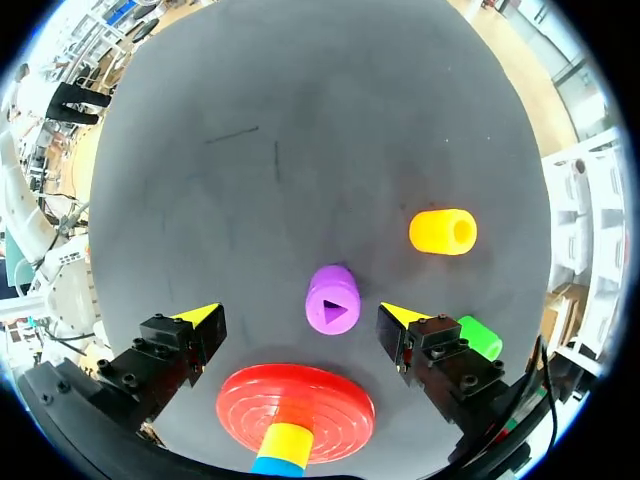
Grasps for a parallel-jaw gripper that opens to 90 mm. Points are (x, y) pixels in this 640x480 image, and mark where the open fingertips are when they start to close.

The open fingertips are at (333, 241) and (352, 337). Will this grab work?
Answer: Yes

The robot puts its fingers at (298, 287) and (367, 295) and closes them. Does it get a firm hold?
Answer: Yes

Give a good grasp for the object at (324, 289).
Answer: [[294, 291], [370, 294]]

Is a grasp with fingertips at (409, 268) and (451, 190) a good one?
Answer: Yes

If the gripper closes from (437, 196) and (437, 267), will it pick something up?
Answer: Yes

